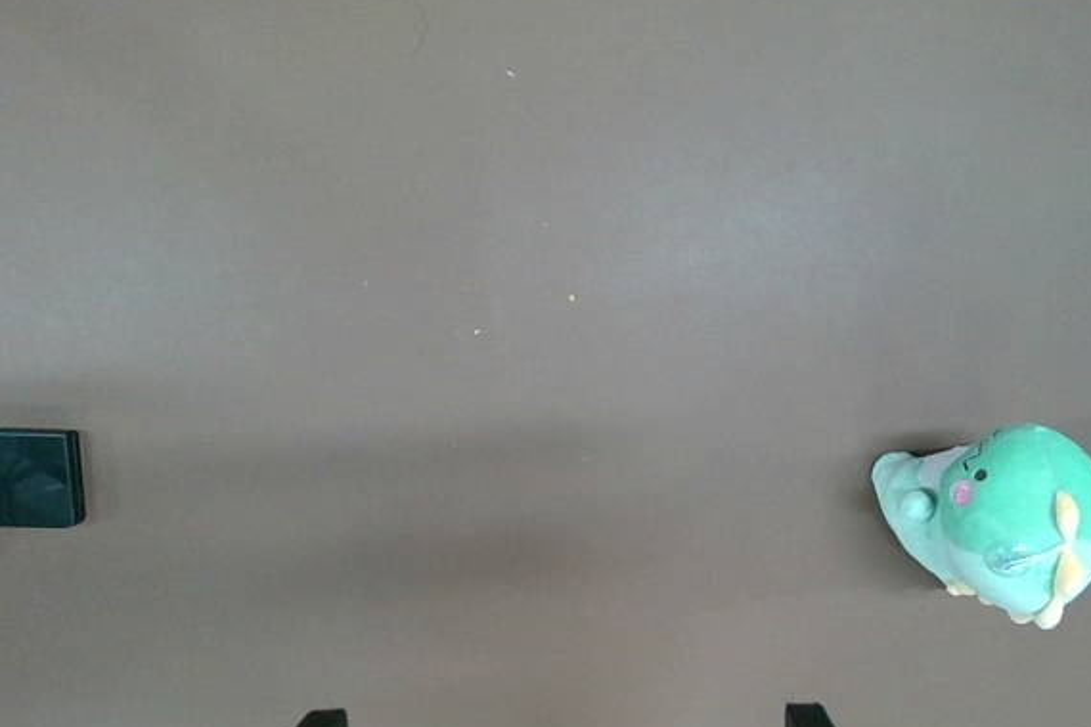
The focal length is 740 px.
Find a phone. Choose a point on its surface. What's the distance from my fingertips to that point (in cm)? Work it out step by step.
Where the fingertips would meet: pixel (568, 720), depth: about 16.4 cm
Phone: pixel (39, 479), depth: about 62.5 cm
Ahead = object depth - fingertip depth = 62.5 - 16.4 = 46.1 cm
Right of the fingertips: about -48.2 cm
Down from the fingertips: about -3.5 cm
Straight-line distance = sqrt(ahead^2 + right^2 + down^2) = sqrt(46.1^2 + (-48.2)^2 + (-3.5)^2) = 66.8 cm
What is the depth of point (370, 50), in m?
0.573
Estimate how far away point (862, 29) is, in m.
0.563
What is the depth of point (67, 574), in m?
0.659
